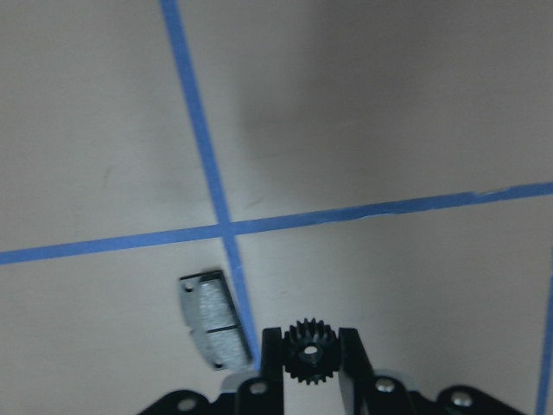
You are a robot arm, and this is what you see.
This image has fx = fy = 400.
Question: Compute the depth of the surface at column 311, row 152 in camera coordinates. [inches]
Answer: 10.7 inches

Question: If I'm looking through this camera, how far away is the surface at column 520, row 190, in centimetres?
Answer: 28.7 centimetres

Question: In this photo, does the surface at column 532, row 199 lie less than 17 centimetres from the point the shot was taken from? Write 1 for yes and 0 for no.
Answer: 0

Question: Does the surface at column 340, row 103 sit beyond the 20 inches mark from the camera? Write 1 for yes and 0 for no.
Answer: 0

